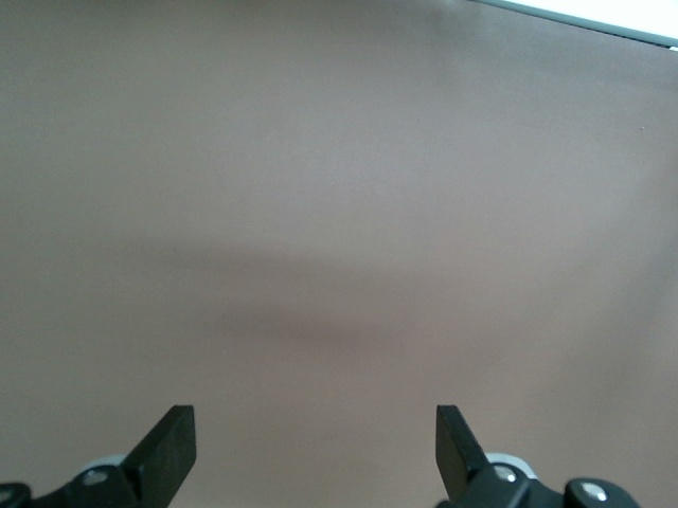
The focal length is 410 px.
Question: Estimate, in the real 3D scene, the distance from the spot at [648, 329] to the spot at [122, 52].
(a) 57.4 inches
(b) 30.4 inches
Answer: b

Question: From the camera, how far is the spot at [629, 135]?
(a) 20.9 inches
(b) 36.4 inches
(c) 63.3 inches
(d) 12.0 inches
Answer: a

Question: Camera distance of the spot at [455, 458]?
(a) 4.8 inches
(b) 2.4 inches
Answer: a

